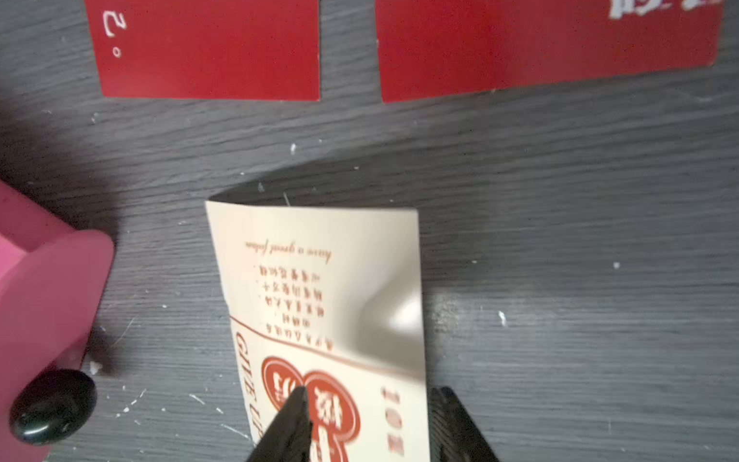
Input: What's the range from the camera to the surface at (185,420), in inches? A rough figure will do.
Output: 7 inches
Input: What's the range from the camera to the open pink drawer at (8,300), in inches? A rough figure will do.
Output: 5 inches
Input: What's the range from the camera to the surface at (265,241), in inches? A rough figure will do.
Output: 5 inches
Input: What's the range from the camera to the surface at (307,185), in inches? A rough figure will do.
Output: 5 inches
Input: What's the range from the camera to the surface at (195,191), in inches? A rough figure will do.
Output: 5 inches
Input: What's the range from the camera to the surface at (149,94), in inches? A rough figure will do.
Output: 5 inches
